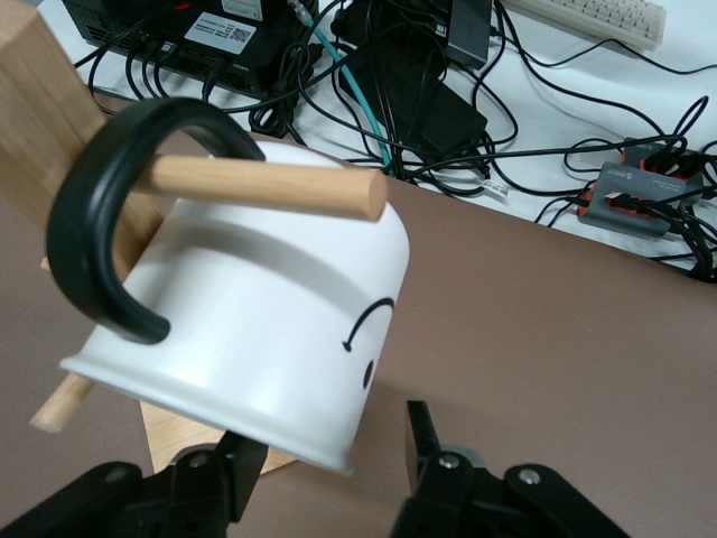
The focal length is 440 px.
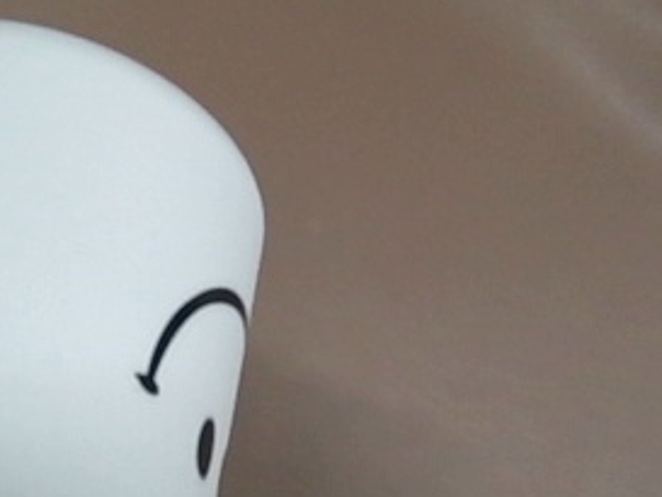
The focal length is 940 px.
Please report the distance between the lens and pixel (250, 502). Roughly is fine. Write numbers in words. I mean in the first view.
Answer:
Three hundred forty-nine millimetres
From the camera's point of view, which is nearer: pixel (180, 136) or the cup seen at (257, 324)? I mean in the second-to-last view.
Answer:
The cup seen at (257, 324)
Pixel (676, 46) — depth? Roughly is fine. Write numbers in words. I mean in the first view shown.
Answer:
Six hundred fifty-five millimetres
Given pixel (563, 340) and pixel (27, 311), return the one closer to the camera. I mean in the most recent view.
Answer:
Pixel (27, 311)
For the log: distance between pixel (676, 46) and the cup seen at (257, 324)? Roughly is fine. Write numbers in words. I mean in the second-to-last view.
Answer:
Eight hundred twenty-two millimetres
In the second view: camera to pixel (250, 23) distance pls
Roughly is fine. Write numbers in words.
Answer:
Four hundred fifty-three millimetres
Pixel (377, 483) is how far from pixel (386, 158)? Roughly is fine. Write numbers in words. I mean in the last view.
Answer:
One hundred sixty millimetres
